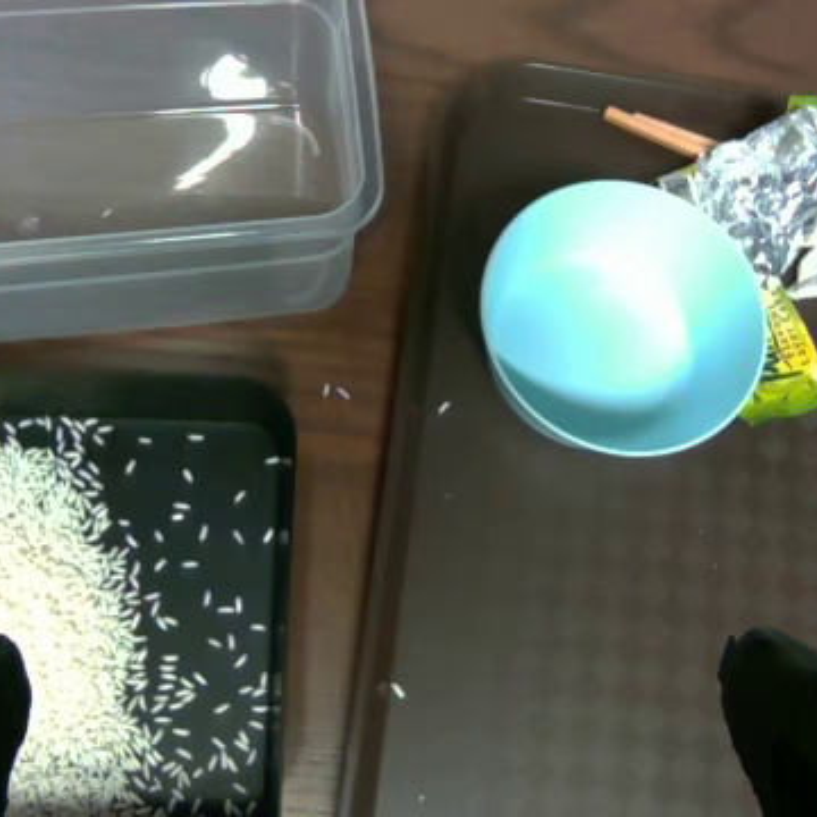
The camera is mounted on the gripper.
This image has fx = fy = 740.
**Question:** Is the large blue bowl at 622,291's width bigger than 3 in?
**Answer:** yes

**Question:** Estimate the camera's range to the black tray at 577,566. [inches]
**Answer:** 12.7

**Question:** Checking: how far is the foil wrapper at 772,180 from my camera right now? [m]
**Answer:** 0.325

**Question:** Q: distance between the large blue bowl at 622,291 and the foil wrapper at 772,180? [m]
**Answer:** 0.079

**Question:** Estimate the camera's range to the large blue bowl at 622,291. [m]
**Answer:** 0.347

